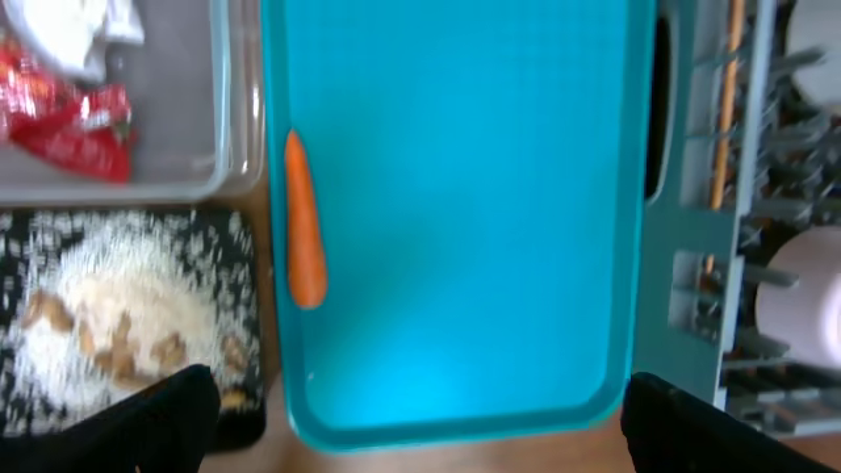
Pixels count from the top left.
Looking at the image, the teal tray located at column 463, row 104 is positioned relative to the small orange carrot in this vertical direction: up.
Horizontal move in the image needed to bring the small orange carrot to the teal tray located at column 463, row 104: right.
